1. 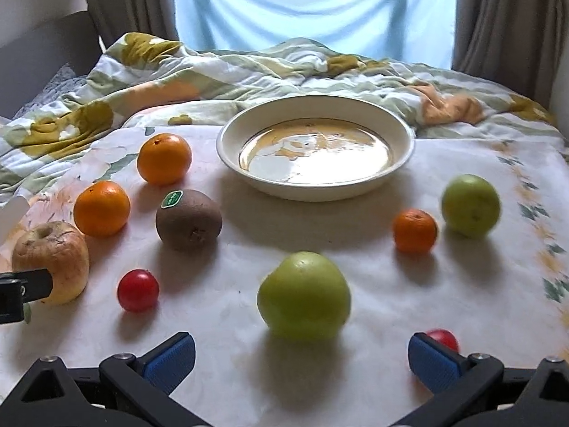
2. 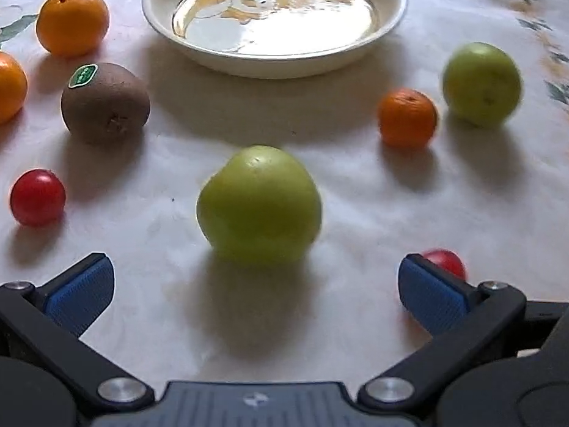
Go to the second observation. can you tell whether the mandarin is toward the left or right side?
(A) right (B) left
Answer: (A) right
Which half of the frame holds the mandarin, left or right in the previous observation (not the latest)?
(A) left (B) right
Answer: (B) right
